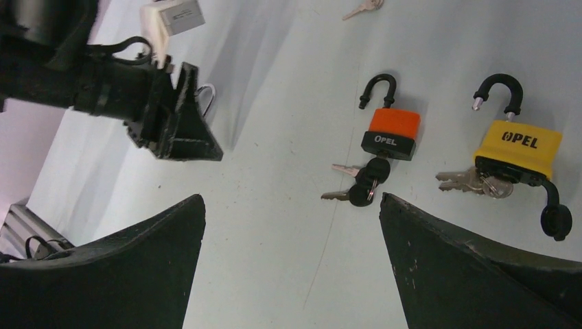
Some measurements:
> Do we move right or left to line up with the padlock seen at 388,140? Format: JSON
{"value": "right"}
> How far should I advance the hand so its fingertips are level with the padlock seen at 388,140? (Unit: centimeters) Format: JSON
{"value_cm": 10.1}
